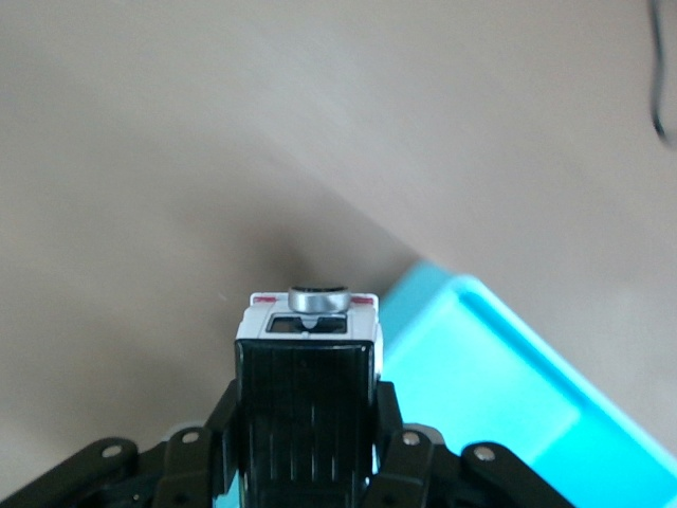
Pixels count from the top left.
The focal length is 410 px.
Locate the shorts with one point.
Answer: not found
What depth does the camera see the bin located at (509, 372) at? (Unit: metres)
Answer: 0.370 meters
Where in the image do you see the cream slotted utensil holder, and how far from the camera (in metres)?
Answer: not in frame
Give a pixel on the white jeep toy, and its distance along the optical axis in metres.
Answer: (307, 372), 0.127 meters
How far is the point at (639, 319) to the point at (163, 402)? (Unit: metres)
Answer: 0.437 meters
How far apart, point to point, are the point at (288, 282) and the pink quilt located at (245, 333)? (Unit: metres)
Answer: not in the image
